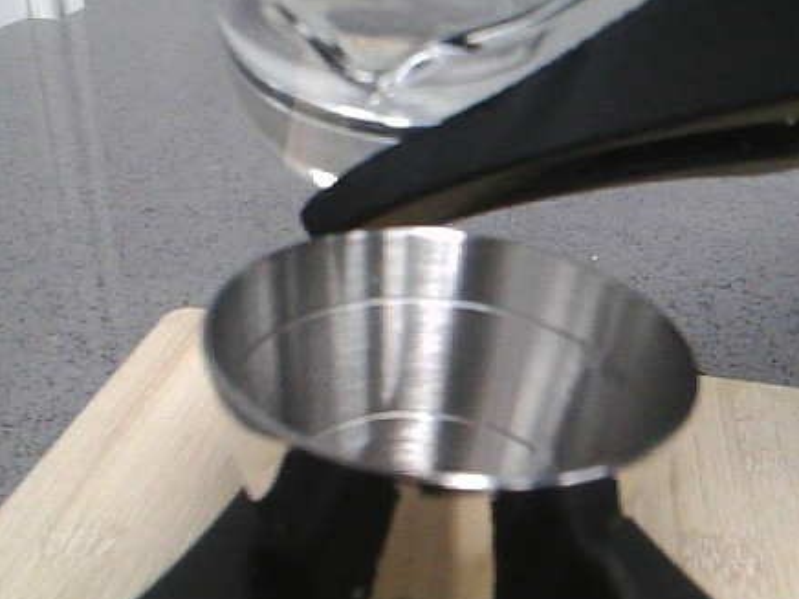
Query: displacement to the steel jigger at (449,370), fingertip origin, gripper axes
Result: 0.1in to the right / 0.8in up / 0.1in forward
